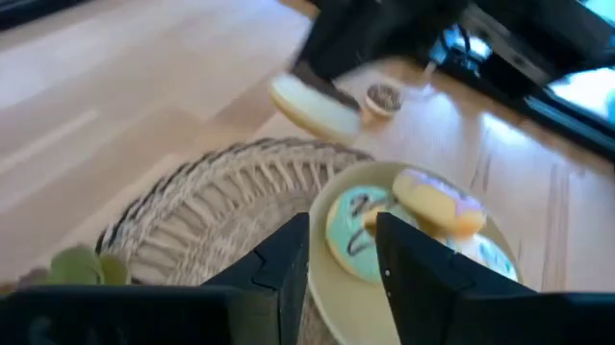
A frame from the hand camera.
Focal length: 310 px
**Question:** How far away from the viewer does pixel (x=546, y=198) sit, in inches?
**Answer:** approximately 15.1 inches

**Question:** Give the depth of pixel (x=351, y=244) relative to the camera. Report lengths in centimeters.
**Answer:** approximately 24.4 centimeters

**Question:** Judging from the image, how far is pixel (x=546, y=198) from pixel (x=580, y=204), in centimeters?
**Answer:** approximately 5.8 centimeters

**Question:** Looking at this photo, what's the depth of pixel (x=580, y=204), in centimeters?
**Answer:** approximately 39.7 centimeters

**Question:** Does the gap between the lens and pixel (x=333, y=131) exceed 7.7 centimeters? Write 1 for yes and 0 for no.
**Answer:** 1

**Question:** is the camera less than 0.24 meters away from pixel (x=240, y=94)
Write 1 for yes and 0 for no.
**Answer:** 0

